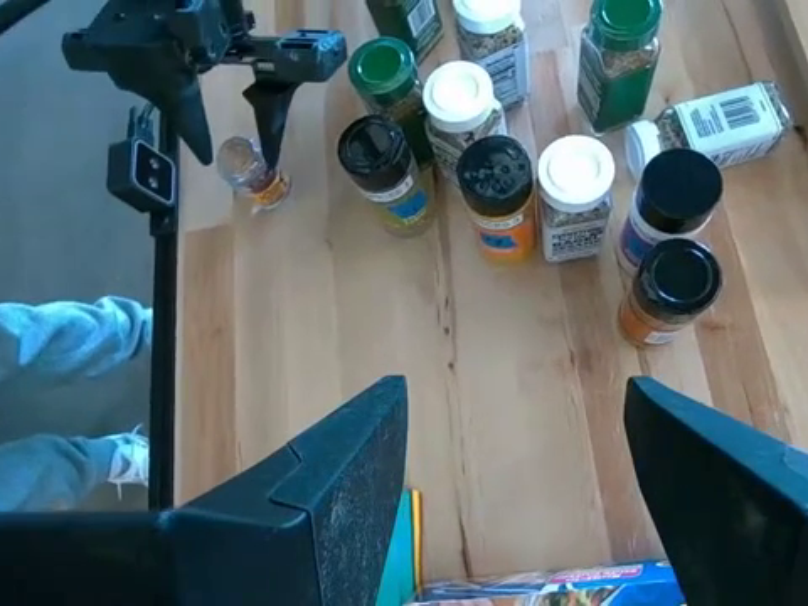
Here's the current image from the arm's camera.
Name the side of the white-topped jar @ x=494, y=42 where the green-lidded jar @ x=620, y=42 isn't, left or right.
left

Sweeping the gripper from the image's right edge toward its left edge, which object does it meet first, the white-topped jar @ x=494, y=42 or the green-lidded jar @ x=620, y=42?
the green-lidded jar

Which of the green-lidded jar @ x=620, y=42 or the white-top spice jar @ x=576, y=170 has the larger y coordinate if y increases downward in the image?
the white-top spice jar

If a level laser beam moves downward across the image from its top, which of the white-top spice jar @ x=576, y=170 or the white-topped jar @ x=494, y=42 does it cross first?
the white-topped jar

